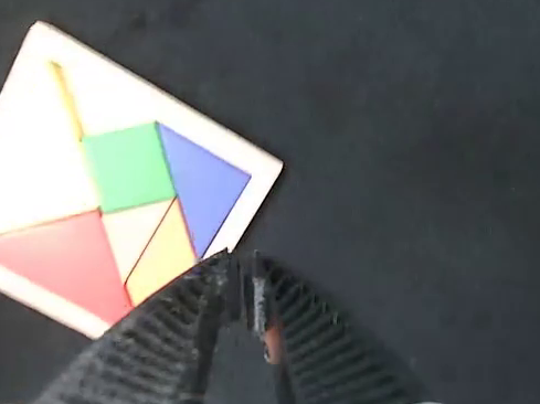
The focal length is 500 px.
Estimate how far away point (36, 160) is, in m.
0.239
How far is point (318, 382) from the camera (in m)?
0.088
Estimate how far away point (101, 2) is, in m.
0.225
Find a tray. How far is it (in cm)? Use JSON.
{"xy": [204, 135], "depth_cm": 23.3}
